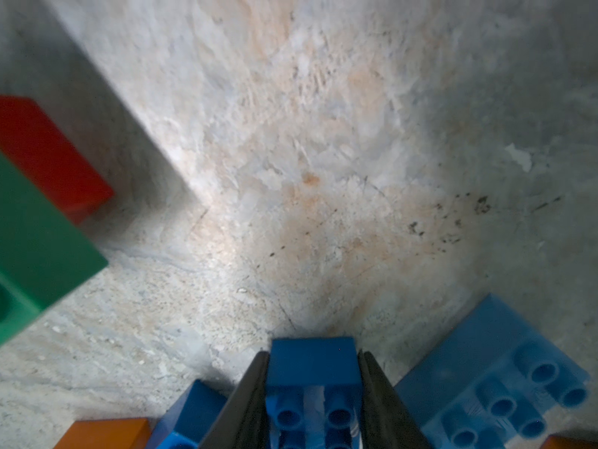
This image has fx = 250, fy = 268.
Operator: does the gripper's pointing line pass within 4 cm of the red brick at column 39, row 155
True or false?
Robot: False.
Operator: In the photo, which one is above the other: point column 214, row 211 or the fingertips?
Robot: Point column 214, row 211.
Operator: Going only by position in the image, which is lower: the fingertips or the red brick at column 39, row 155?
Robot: The fingertips.
